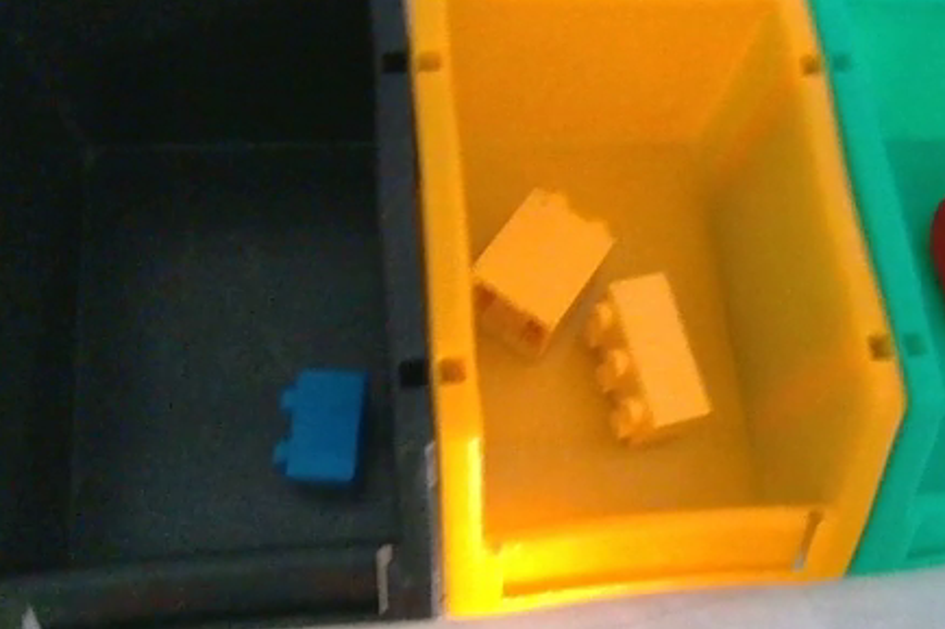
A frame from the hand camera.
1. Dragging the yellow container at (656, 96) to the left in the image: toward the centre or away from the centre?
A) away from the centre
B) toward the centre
B)
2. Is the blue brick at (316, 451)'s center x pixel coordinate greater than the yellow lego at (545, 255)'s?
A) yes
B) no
B)
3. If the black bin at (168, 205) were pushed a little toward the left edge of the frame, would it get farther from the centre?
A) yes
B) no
A)
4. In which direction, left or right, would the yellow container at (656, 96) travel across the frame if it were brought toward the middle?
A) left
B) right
A)
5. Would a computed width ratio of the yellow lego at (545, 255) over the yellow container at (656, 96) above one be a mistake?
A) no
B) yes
B)
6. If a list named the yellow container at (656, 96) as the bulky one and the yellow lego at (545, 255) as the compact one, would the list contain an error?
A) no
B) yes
A)
